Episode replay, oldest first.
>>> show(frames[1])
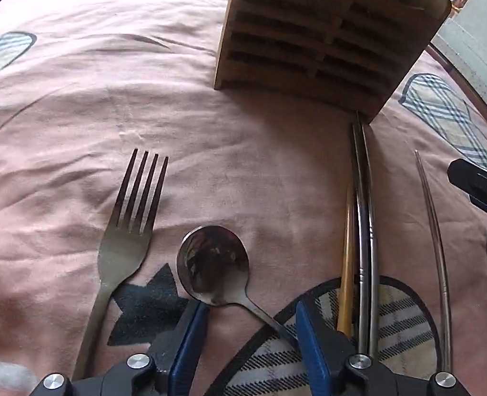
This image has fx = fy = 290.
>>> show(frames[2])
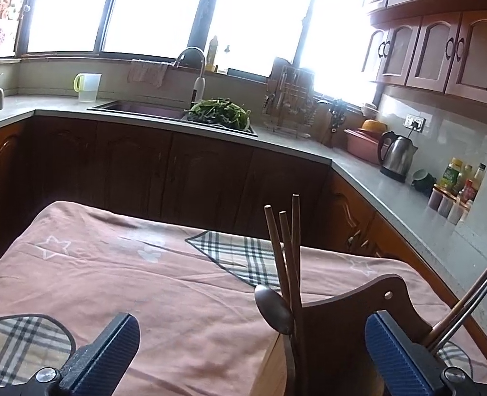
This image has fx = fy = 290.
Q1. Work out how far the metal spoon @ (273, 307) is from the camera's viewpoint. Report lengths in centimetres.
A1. 15.9

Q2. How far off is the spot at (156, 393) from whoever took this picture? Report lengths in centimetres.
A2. 22.9

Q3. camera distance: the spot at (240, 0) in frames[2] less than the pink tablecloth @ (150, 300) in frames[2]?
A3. no

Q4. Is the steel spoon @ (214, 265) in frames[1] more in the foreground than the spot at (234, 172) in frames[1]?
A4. yes

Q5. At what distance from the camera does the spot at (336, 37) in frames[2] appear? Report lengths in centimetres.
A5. 176.4

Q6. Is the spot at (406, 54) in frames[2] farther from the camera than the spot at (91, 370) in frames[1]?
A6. yes

